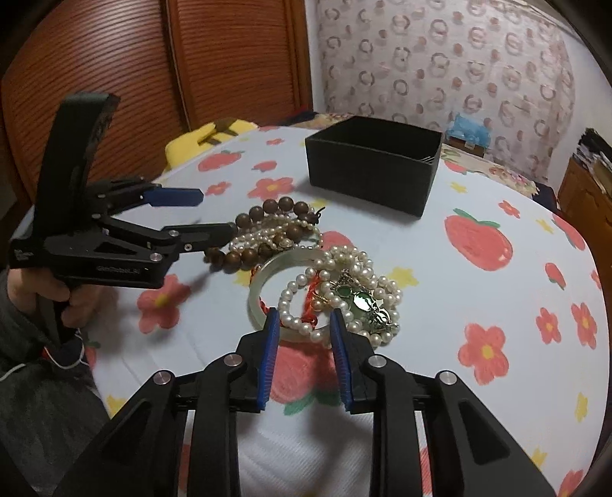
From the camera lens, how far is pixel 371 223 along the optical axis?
0.21 meters

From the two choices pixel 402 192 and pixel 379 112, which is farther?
pixel 379 112

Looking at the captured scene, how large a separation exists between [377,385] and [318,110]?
8.395 ft

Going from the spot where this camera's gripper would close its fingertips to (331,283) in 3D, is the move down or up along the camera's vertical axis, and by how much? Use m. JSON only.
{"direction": "up", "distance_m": 0.020}

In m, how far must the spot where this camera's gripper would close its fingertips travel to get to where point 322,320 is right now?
0.02

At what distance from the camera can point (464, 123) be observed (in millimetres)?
1362

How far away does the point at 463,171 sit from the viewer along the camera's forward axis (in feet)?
0.89

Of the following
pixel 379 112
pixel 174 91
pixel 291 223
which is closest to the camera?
pixel 291 223

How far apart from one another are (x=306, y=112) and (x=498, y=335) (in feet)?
4.82

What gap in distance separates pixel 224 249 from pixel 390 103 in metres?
2.17

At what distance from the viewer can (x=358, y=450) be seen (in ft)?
0.29

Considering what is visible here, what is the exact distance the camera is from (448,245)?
7.04 inches

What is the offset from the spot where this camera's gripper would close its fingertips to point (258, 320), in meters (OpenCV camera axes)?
(-0.031, 0.004, 0.016)

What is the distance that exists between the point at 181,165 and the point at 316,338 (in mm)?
402

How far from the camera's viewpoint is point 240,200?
25.2 centimetres

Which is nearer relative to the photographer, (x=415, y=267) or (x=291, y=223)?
(x=415, y=267)

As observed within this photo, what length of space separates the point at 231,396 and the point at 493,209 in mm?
305

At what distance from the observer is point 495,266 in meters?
0.16

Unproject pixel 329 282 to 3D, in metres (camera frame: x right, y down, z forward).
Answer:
(0.016, 0.016, 0.153)

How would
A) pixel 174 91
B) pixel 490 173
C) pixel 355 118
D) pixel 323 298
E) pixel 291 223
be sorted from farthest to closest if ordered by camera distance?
1. pixel 490 173
2. pixel 174 91
3. pixel 355 118
4. pixel 291 223
5. pixel 323 298

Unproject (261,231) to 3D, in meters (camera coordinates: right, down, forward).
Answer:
(-0.038, -0.023, 0.202)

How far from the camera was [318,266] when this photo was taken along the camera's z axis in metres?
0.16

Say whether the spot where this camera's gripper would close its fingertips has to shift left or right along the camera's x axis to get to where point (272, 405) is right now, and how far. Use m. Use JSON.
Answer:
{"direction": "left", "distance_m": 0.019}

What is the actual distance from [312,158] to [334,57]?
224.9 centimetres

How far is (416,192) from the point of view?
0.19 m

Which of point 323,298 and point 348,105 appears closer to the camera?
point 323,298

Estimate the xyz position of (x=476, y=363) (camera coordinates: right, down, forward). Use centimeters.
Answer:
(10.9, 6.7, 10.9)
